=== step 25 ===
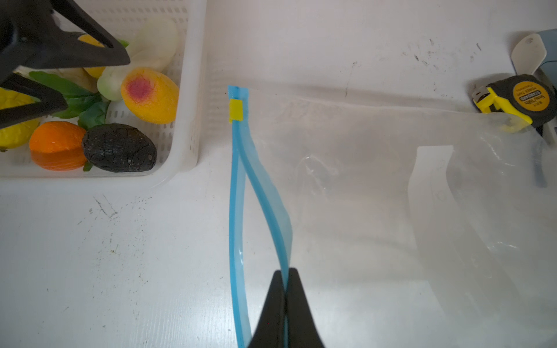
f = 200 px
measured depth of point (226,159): 27.5 centimetres
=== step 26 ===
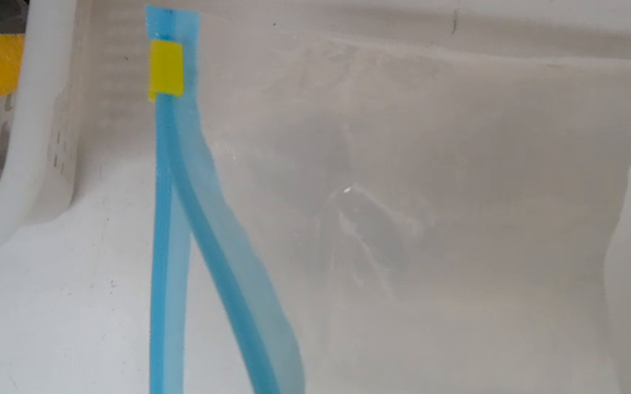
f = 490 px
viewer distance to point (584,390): 24.6 centimetres
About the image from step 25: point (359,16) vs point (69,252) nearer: point (69,252)
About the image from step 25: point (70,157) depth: 24.2 centimetres
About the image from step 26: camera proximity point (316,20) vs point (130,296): point (130,296)
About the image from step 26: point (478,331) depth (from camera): 25.2 centimetres
